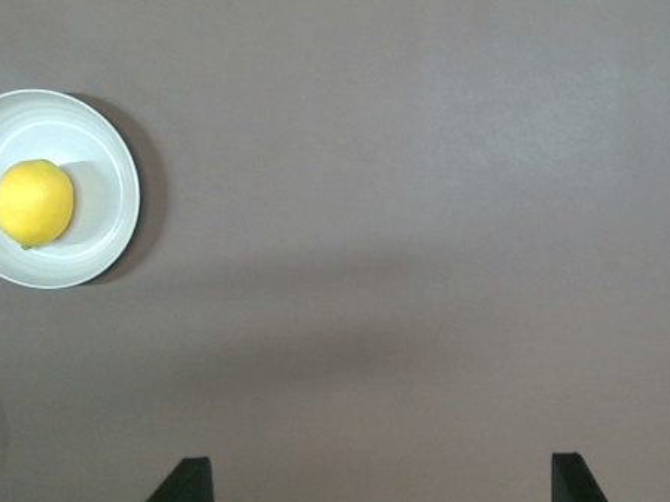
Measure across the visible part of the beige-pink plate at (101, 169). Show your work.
Actual span ≈ 20.0 cm
Edges: (41, 90), (41, 289)
Span in the image = 289 − 90 = 199 px
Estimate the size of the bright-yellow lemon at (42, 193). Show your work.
Actual span ≈ 7.6 cm
Edges: (4, 232), (64, 172)
Span in the image = √((64 − 4)² + (232 − 172)²) = 85 px
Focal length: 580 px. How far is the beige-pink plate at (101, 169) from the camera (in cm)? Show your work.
Depth = focal length × actual span ÷ span in the image = 580 × 20.0 ÷ 199 = 58.3 cm
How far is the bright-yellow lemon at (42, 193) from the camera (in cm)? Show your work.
Depth = focal length × actual span ÷ span in the image = 580 × 7.6 ÷ 85 = 51.9 cm
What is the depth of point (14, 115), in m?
0.571
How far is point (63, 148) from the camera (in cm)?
58.0
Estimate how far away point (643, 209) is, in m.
0.582
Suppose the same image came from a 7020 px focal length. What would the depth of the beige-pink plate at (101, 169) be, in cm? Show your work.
Depth = focal length × actual span ÷ span in the image = 7020 × 20.0 ÷ 199 = 705.5 cm
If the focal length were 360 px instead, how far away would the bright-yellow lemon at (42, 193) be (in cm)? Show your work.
Depth = focal length × actual span ÷ span in the image = 360 × 7.6 ÷ 85 = 32.2 cm
